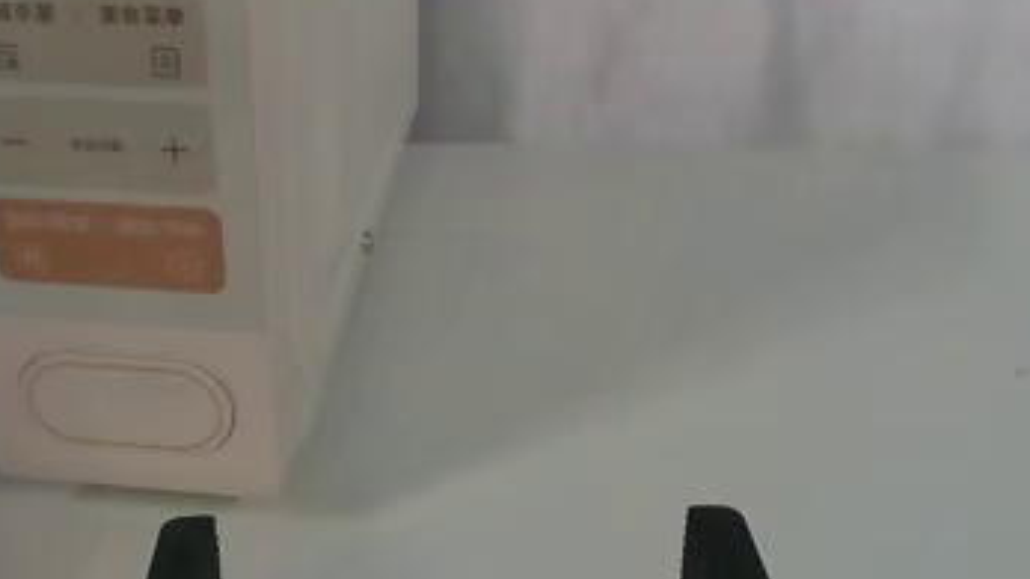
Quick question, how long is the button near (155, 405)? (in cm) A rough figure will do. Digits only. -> 6
